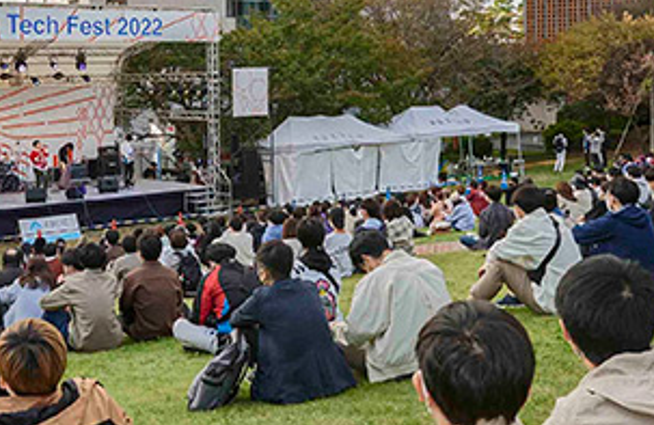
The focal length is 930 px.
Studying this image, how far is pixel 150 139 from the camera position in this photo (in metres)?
26.0

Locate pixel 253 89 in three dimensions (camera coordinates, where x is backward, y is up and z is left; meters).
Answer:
(-21.77, 2.92, 1.75)

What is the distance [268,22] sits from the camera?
2692 centimetres

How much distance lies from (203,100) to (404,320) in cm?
2137

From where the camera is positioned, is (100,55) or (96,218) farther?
(100,55)

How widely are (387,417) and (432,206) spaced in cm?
1413

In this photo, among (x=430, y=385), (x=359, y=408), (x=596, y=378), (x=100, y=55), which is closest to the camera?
(x=430, y=385)

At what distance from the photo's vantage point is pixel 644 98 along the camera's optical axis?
37713mm

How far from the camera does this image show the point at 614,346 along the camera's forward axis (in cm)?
274

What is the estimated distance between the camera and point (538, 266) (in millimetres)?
7655

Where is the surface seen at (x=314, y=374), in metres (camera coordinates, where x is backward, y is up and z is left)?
(-5.80, -0.97, 0.09)

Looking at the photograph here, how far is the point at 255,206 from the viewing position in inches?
899

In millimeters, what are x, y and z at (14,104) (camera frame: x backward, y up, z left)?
(-24185, 2885, 8470)

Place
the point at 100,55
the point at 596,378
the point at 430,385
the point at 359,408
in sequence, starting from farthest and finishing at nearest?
the point at 100,55 > the point at 359,408 > the point at 596,378 > the point at 430,385

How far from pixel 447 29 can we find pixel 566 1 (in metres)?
17.1

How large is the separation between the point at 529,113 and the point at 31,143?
2866 centimetres

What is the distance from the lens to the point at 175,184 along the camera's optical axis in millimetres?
23642

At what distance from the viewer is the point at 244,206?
2275cm

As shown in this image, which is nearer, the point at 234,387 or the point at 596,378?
the point at 596,378

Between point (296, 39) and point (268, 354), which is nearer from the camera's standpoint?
point (268, 354)

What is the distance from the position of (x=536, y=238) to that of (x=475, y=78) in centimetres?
2820

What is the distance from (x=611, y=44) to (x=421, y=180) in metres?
14.0

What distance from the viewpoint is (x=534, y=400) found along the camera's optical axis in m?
5.61
